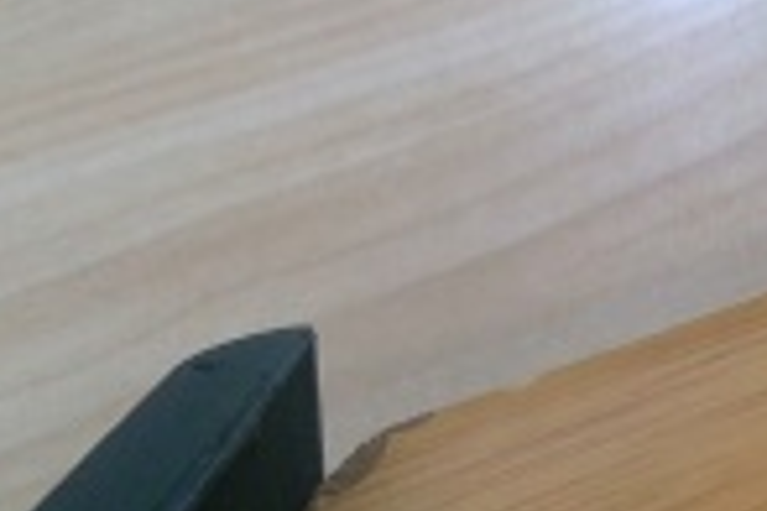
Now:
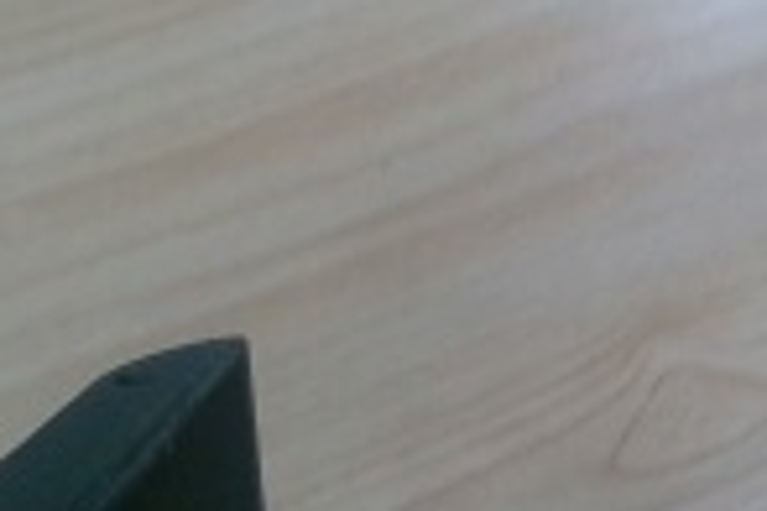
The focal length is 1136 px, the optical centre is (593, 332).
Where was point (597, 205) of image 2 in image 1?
hidden
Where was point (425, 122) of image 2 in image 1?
[42, 354]
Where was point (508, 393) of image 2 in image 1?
out of view
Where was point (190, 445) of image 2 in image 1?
on the gripper
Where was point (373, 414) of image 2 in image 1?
out of view
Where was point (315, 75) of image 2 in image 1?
out of view
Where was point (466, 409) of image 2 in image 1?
out of view
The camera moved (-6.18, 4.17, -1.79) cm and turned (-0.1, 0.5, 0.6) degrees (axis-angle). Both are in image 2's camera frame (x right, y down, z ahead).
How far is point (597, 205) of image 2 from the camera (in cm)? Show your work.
In image 1: hidden, so can't triangulate
Estimated depth: about 19.1 cm
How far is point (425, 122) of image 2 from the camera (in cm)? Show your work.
In image 1: (42, 354)
Lens distortion: small
With the camera's turn undone = (42, 354) rotated by (0.1, -0.5, -0.6) degrees = (30, 358)
Shift in x = 30 - 425 = -395 px
Pixels from centre = 30 - 593 = -563 px
Depth = (focal length * move right - pixels from centre * move ahead) / shift = (1136 * (-6.18) - (-563) * (-1.79)) / (-395) = (-7020.48 - 1007.77) / (-395) = -8028.25 / (-395) = 20.3 cm
